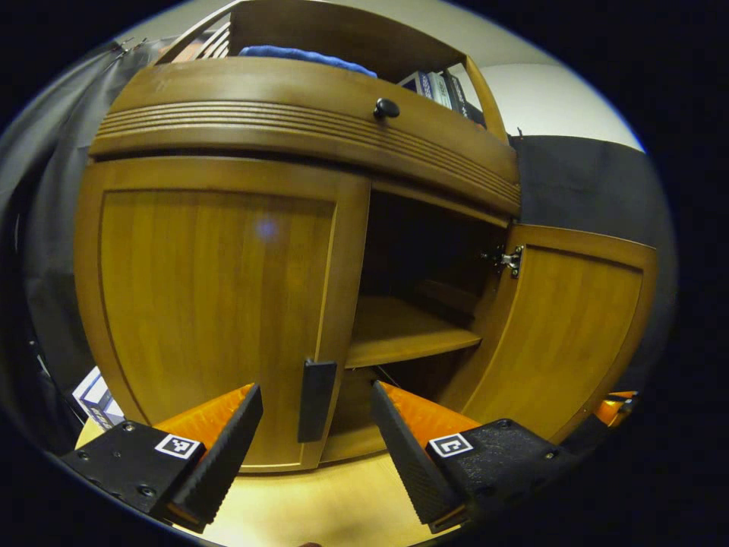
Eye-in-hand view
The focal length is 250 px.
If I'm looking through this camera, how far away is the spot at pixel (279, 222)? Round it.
Roughly 18 cm from the viewpoint.
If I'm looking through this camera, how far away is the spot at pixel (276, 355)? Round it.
Roughly 21 cm from the viewpoint.
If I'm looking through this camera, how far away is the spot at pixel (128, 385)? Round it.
Roughly 14 cm from the viewpoint.
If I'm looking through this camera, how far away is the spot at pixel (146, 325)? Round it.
Roughly 14 cm from the viewpoint.
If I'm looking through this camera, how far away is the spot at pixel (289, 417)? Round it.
Roughly 24 cm from the viewpoint.
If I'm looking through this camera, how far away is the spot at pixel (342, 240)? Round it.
Roughly 21 cm from the viewpoint.
